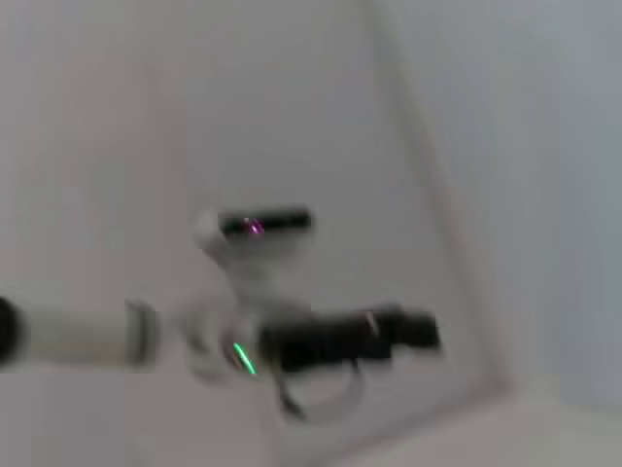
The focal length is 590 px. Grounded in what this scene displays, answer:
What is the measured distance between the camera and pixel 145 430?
2.042 feet

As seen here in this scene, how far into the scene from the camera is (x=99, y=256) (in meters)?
0.634

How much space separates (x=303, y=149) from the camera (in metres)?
0.700

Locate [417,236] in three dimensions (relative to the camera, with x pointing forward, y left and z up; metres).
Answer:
(0.733, -0.124, -0.002)

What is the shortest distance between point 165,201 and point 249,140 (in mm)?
119

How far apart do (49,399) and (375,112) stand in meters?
0.485

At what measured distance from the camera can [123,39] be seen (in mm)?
649

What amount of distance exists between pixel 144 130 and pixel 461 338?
1.487 ft

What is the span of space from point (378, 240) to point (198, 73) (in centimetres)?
28.7

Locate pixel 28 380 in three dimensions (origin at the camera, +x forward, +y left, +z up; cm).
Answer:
(59.5, 28.9, -14.6)

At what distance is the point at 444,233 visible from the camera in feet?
2.441

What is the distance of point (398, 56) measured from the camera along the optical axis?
2.425ft

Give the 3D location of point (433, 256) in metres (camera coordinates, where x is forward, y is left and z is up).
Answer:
(0.737, -0.146, -0.027)

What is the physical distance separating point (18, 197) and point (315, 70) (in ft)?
1.177

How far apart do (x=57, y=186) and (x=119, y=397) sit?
0.231m

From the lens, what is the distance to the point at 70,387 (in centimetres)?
60.4

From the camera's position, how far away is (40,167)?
0.622 m

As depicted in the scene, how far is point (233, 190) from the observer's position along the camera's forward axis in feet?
2.216
